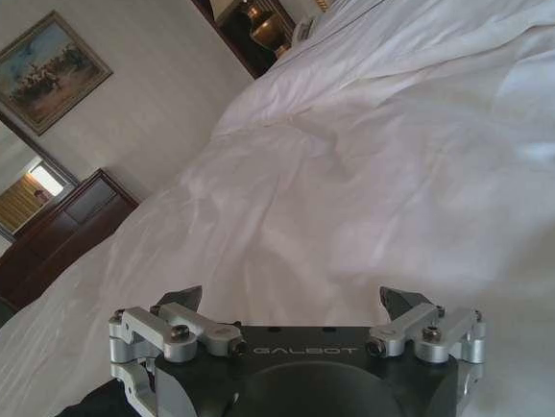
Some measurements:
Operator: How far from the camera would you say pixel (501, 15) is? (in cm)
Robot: Somewhere near 35.6 cm.
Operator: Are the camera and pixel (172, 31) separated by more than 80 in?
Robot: yes
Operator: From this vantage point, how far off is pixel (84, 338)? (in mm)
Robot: About 566 mm.
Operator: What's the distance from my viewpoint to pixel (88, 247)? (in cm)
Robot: Approximately 281.0 cm.
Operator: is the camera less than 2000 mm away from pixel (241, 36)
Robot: no
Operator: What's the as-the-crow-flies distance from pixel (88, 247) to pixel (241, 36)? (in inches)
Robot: Looks like 86.3 in.
